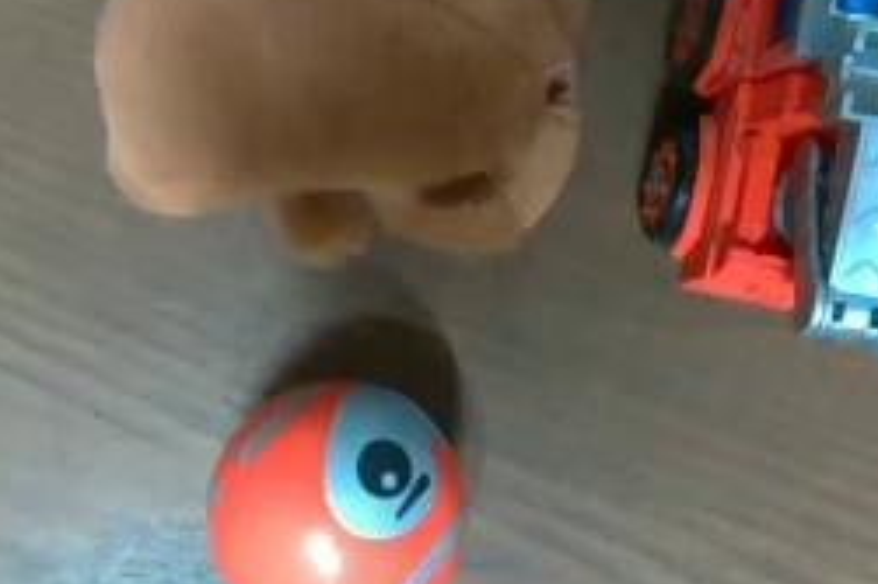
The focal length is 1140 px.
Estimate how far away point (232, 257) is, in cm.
29.5
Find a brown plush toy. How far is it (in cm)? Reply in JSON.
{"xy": [341, 29], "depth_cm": 21.4}
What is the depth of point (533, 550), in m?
0.293
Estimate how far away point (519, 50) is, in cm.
22.8
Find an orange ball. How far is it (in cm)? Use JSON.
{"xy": [334, 508], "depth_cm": 23.5}
